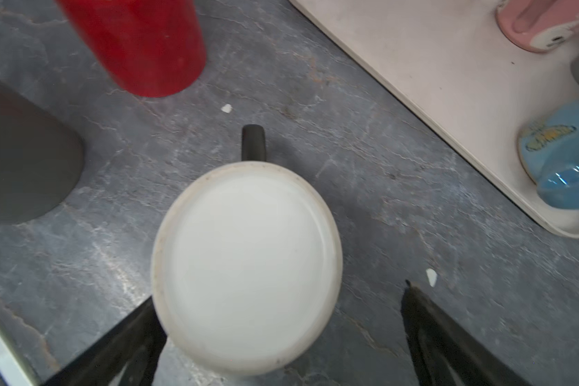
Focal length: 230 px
Query: For the beige tray at (422, 36) to come late in a sideways sweep across the picture, which side should the sweep start on, left or right? Answer in JSON.
Result: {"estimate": "left"}
Query: Looking at this photo's reflection in a mirror, which side of the picture is the beige tray at (422, 36) on, right or left? Answer in JSON.
Result: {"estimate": "left"}
